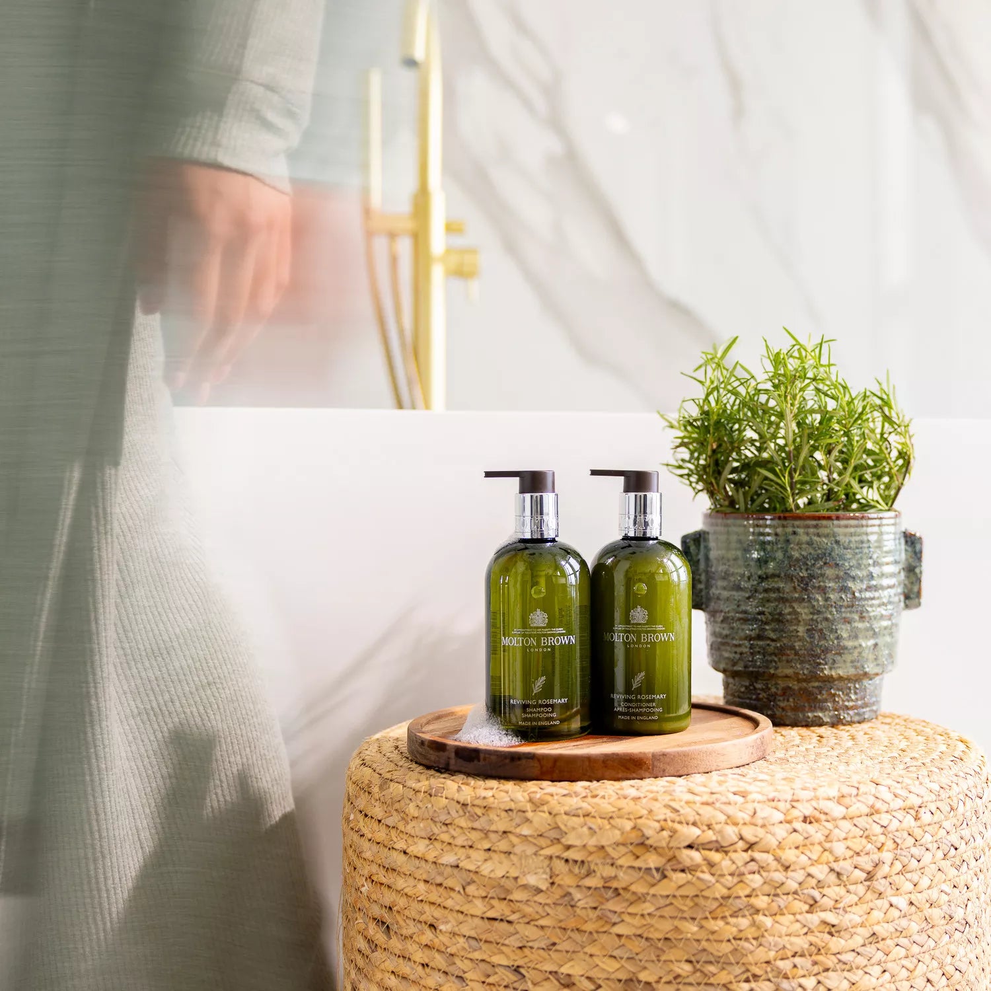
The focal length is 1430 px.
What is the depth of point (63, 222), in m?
1.04
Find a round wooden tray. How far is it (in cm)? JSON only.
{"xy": [596, 752], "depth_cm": 92.5}
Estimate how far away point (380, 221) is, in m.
1.25
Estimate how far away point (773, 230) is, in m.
1.44
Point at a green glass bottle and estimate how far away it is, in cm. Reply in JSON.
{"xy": [537, 622], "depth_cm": 96.0}
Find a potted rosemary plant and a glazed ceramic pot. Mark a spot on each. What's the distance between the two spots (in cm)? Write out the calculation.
Potted rosemary plant: at (799, 530), depth ≈ 107.7 cm
Glazed ceramic pot: at (805, 608), depth ≈ 107.8 cm
Difference in the image plane ≈ 5.9 cm
Depth difference = 107.8 - 107.7 = 0.1 cm
Total distance = sqrt(difference in the image plane^2 + depth difference^2) = sqrt(5.9^2 + 0.1^2) = 5.9 cm
